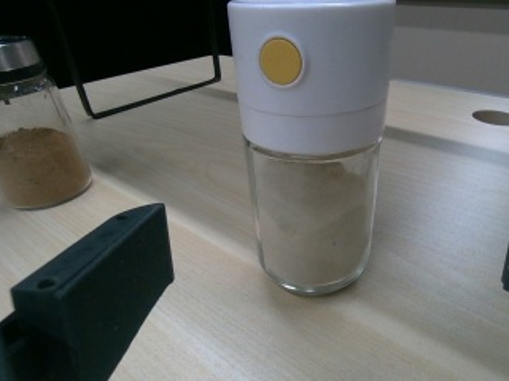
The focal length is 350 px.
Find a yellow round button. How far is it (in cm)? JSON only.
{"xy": [280, 62], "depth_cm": 12.1}
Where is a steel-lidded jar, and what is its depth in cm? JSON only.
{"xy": [23, 126], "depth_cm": 23.4}
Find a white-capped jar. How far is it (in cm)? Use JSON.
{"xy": [310, 143], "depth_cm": 13.6}
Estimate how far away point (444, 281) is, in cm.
19.2
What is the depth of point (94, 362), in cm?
6.4
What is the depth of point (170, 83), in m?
0.509
